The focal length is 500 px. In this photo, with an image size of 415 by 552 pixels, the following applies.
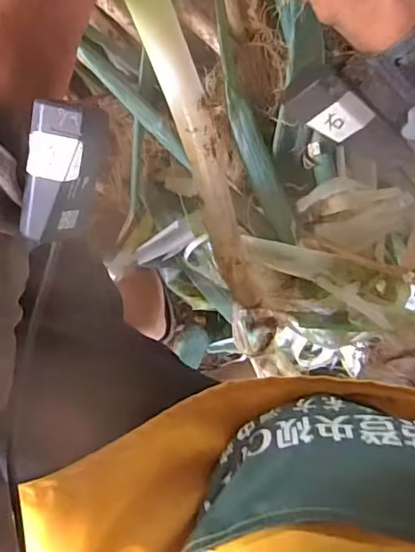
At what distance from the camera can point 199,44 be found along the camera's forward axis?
65.6 cm

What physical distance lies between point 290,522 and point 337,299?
1.013ft

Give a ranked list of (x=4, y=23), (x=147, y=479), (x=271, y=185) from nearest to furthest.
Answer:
(x=4, y=23) → (x=147, y=479) → (x=271, y=185)

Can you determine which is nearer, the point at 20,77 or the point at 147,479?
the point at 20,77

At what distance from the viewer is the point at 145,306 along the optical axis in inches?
26.27

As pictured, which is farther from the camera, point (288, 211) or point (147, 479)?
point (288, 211)

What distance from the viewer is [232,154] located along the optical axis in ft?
2.126

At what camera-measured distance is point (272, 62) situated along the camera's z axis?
62.1 centimetres

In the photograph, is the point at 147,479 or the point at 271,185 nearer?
the point at 147,479

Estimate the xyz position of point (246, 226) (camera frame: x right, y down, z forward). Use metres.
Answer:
(0.045, -0.067, 0.636)

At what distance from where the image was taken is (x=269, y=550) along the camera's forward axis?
1.142 ft

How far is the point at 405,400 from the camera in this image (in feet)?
1.496

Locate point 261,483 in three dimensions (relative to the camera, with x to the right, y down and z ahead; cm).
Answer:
(3.2, 13.5, 37.7)

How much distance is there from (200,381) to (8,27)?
0.299 meters

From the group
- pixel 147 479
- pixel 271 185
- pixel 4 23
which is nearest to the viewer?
pixel 4 23

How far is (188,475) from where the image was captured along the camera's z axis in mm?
409

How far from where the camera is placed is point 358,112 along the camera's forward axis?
259 millimetres

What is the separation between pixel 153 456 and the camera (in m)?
0.390

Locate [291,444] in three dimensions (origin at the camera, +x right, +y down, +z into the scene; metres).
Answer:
(0.054, 0.113, 0.388)

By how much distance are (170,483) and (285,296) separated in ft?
0.992

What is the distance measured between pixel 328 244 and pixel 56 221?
17.95 inches

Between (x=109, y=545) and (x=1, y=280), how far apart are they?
21.6cm

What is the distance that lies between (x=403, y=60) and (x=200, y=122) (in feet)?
0.459
